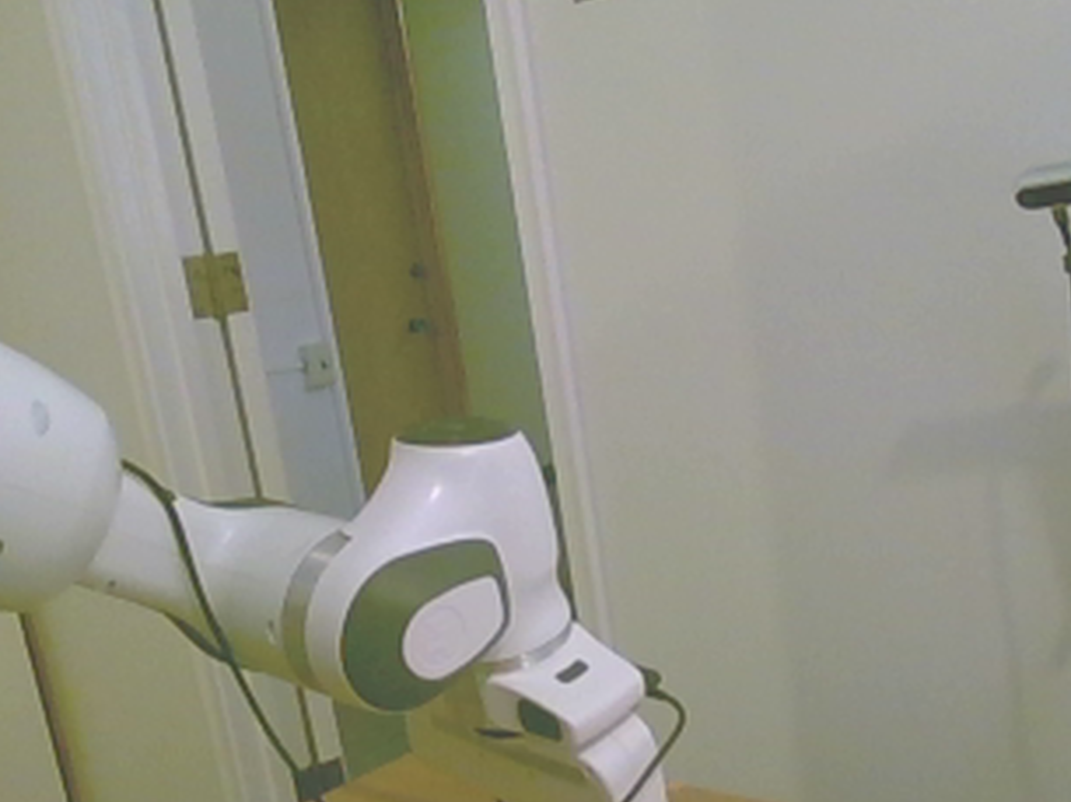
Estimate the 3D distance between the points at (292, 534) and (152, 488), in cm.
7.5
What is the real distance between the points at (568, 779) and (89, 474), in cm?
36.2
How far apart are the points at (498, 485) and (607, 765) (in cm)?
17.1
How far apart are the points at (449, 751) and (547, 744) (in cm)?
12.1
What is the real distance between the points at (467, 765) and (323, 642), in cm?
21.6
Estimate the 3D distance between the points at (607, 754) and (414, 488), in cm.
18.7
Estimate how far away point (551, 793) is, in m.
0.839
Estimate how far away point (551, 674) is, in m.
0.796
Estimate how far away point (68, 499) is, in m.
0.537
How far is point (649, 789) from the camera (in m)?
0.805
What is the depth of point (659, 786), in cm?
81.3
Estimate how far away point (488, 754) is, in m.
0.867
